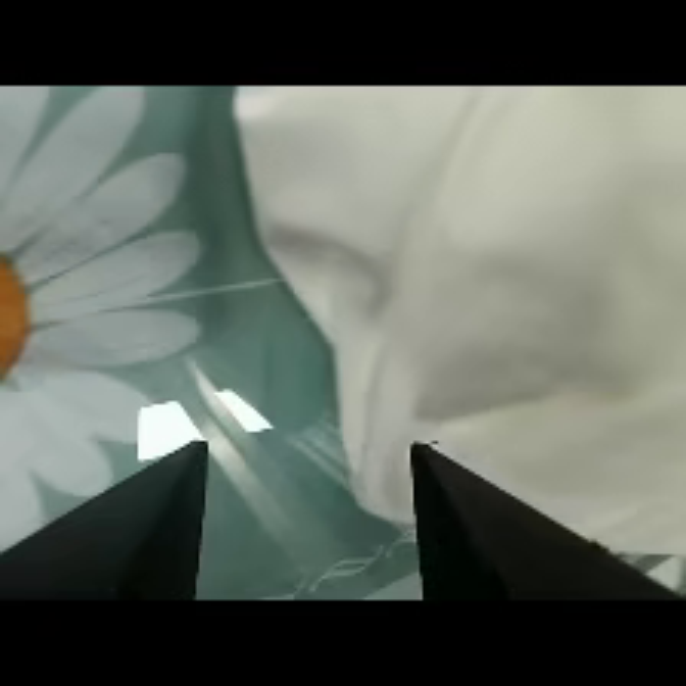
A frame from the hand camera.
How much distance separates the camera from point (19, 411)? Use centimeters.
16.5
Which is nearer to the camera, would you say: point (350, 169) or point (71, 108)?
point (71, 108)
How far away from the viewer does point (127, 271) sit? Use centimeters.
17.0
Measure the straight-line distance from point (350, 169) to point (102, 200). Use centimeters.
6.6
